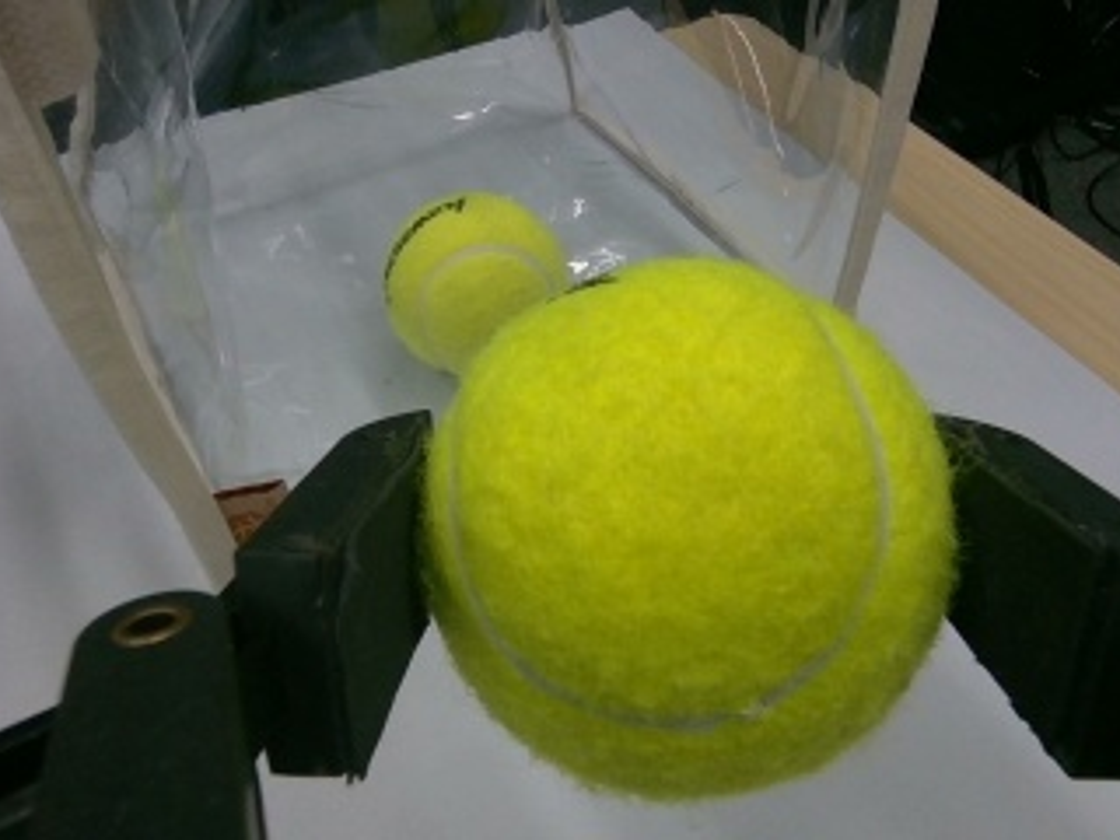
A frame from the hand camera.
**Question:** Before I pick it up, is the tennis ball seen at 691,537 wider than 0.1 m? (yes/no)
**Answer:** no

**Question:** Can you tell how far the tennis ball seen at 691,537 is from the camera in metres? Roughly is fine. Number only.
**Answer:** 0.06

